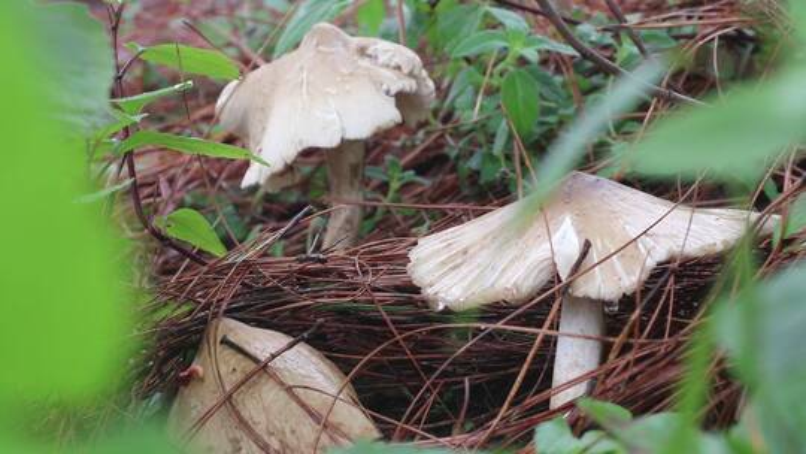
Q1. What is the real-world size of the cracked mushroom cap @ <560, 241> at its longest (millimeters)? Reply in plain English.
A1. Roughly 85 mm.

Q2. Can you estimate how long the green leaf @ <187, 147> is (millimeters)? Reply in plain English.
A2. Probably 33 mm.

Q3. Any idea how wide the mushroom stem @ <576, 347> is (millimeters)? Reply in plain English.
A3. Looks like 11 mm.

